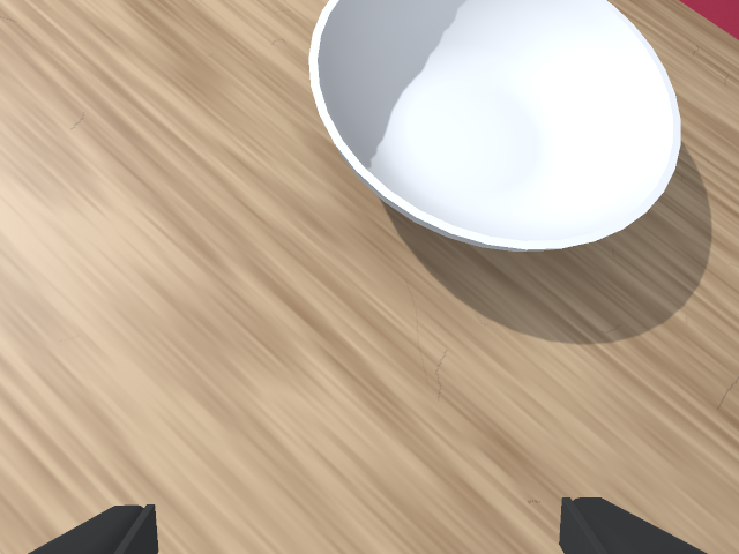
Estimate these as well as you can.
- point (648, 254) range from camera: 21.5 centimeters
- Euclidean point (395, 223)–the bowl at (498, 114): 7.1 centimeters
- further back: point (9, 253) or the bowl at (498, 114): the bowl at (498, 114)
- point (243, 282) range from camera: 18.5 centimeters
